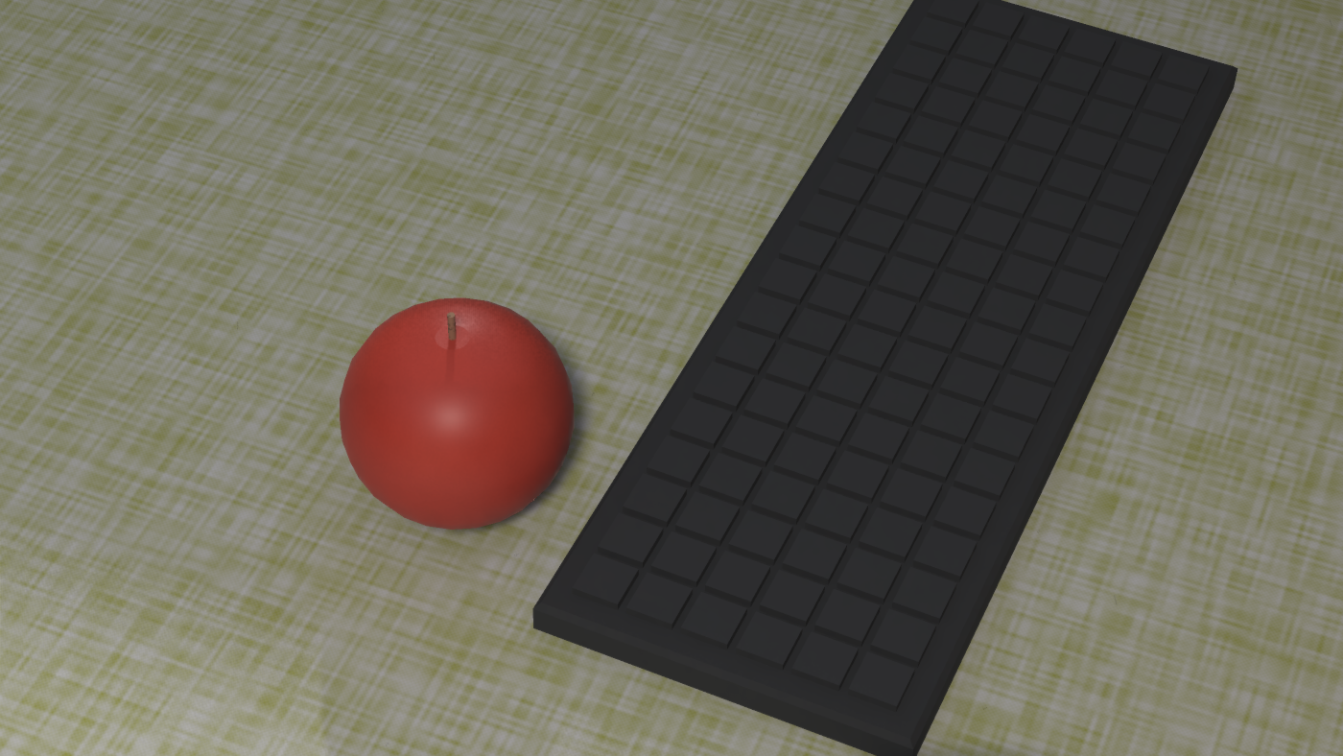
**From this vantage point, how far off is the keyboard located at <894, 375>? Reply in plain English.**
Approximately 92.2 cm.

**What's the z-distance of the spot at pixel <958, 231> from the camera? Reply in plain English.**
Approximately 97.5 cm.

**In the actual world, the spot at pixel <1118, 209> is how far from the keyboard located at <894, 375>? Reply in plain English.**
Just about 12.2 cm.

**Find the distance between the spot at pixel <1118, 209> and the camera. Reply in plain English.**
The spot at pixel <1118, 209> sits about 98.2 cm away.

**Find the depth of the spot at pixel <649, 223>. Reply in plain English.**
Approximately 99.6 cm.

